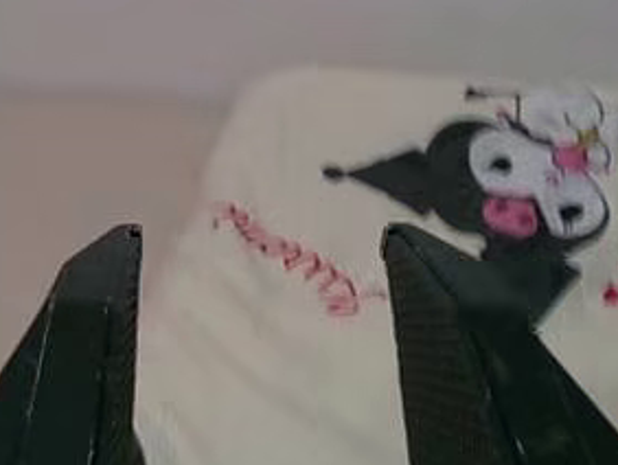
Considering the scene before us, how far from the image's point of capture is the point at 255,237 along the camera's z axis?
2.133 ft

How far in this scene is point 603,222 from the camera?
687mm

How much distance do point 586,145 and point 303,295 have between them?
276 millimetres

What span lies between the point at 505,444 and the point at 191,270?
55.2 cm

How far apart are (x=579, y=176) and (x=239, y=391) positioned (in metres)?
0.333

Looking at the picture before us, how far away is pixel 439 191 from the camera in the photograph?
697 millimetres

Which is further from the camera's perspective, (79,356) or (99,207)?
(99,207)

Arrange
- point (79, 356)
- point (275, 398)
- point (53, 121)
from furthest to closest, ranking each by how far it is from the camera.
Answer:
point (53, 121) → point (275, 398) → point (79, 356)

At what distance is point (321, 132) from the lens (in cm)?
74.7

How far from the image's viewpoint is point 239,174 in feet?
2.333

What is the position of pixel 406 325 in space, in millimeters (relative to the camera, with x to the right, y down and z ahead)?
(11, 11, 110)

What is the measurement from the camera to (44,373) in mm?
77

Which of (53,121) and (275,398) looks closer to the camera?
(275,398)

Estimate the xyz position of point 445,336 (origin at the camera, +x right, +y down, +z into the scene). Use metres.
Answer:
(0.013, 0.010, 0.092)

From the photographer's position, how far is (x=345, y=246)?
2.139ft

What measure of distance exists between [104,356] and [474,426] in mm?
34

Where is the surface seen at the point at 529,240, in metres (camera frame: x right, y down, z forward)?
(0.156, 0.004, 0.669)

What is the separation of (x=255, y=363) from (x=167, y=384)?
0.188 feet

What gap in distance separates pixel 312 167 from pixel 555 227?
18.5 cm

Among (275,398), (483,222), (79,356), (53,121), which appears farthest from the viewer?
(53,121)

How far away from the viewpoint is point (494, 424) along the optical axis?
80 mm

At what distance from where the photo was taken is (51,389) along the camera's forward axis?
76mm

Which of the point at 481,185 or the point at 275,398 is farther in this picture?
the point at 481,185
